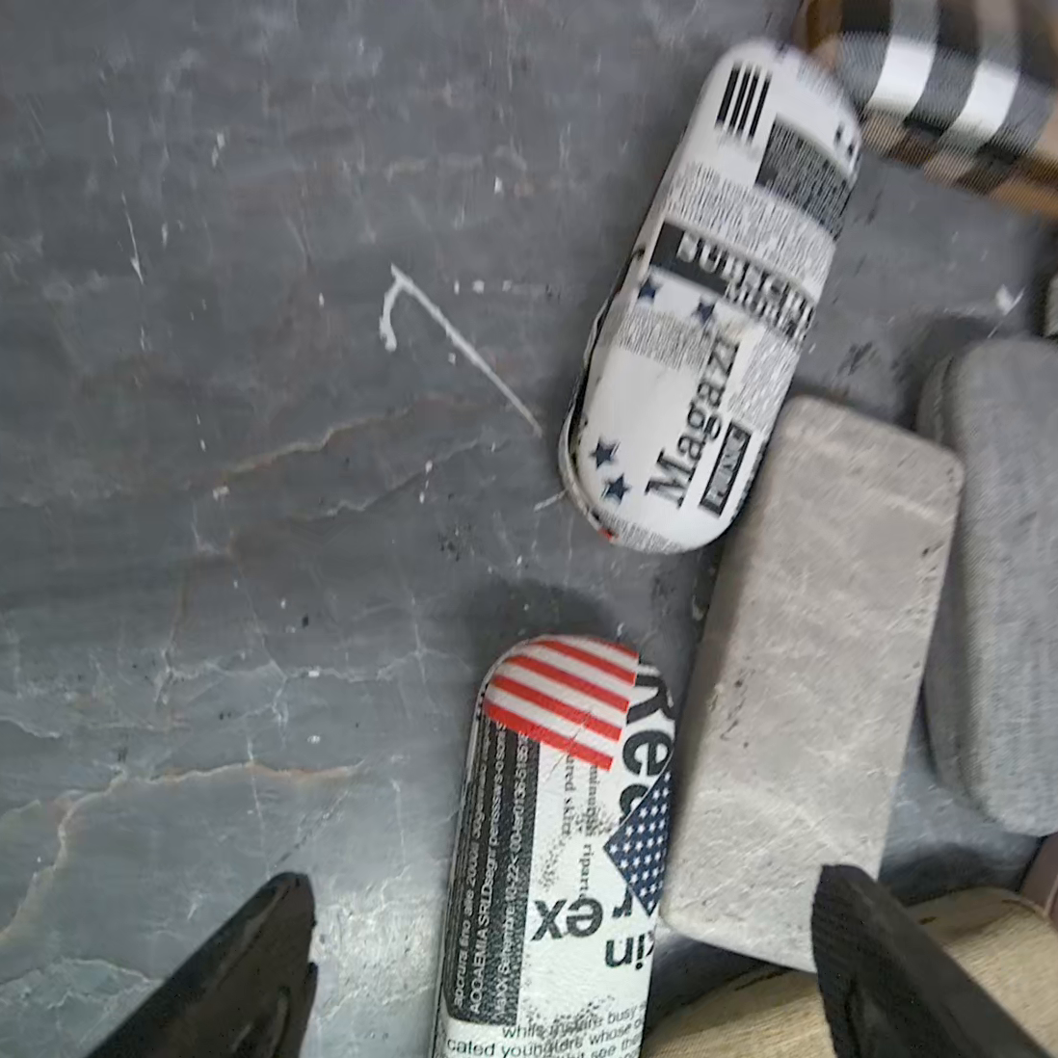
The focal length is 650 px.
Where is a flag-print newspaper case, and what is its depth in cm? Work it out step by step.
Location: (560, 845)
Endpoints: (451, 888), (655, 916)
Apparent span = sqrt((655 - 451)**2 + (916 - 888)**2) = 206 px
True span ~ 6.0 cm
Distance = focal length * true span / apparent span = 650 * 6.0 / 206 = 18.9 cm
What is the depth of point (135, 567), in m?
0.19
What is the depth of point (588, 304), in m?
0.23
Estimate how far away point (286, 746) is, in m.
0.20
